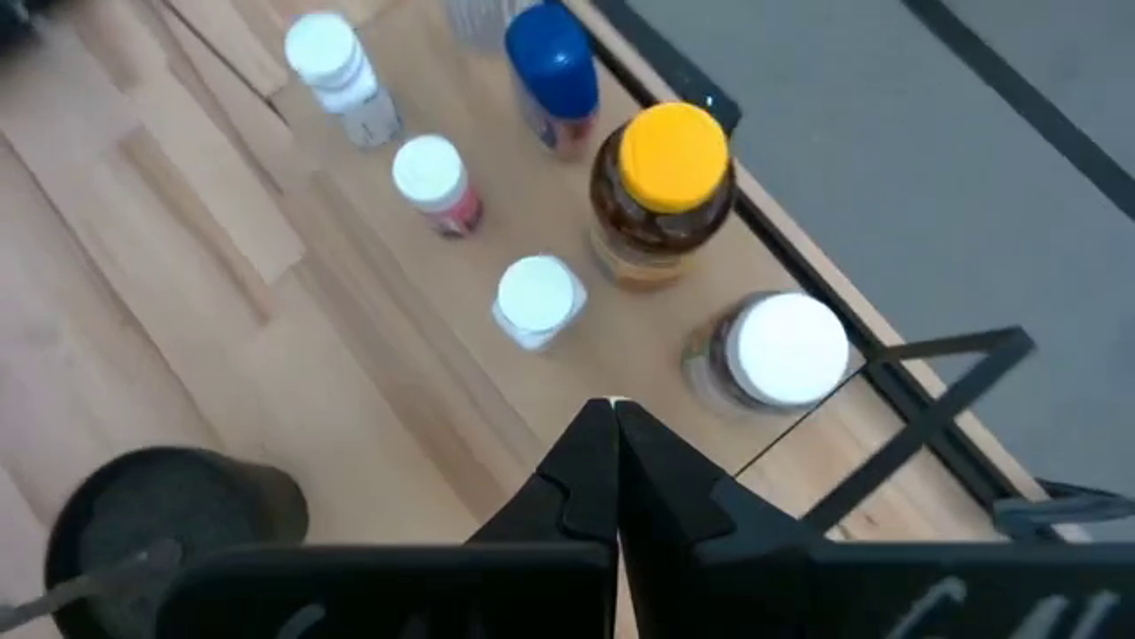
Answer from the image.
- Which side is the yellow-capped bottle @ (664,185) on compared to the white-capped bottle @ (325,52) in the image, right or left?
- right
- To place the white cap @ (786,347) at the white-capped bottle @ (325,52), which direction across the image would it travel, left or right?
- left
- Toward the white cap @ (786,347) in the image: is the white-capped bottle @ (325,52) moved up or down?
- down
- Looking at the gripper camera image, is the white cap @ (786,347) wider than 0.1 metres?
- no
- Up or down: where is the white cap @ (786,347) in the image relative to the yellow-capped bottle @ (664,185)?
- down
